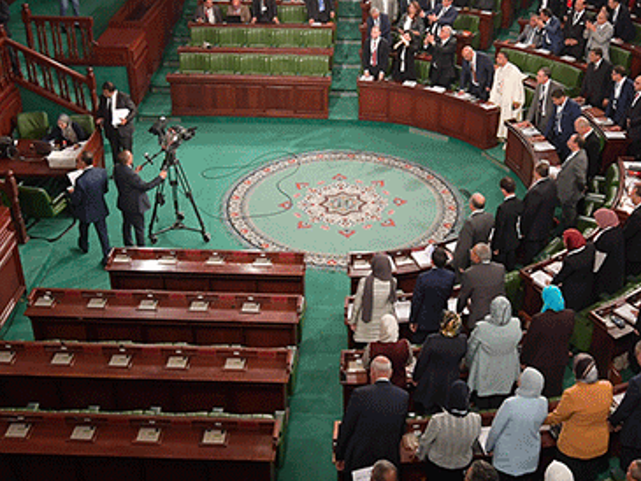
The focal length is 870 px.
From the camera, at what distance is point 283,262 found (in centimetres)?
880

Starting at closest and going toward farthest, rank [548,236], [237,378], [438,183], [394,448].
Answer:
1. [394,448]
2. [237,378]
3. [548,236]
4. [438,183]

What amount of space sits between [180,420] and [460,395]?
217cm

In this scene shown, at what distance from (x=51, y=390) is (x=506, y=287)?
14.1 ft

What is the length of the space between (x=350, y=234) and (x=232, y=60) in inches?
182

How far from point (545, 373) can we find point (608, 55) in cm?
755

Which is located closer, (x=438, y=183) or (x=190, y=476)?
(x=190, y=476)

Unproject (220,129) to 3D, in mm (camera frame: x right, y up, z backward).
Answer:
(-1559, 1750, -13581)

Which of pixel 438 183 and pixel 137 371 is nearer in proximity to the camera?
pixel 137 371

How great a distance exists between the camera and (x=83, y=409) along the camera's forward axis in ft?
23.1

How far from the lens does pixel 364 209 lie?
445 inches

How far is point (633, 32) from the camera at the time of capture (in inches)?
530

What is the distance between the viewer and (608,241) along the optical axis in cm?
795

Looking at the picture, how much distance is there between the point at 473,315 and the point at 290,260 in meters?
2.21

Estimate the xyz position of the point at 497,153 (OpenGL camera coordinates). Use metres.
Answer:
(2.62, 1.29, -12.72)

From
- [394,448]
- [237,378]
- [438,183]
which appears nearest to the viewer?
[394,448]

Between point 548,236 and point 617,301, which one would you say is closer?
point 617,301

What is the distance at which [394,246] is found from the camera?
1048 centimetres

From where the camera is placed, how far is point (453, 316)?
688cm

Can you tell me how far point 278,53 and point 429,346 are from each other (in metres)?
8.38

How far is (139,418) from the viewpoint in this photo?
641 cm

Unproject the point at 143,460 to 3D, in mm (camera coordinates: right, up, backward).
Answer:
(-1278, -1587, -6395)

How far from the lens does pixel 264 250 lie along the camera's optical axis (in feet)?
32.4
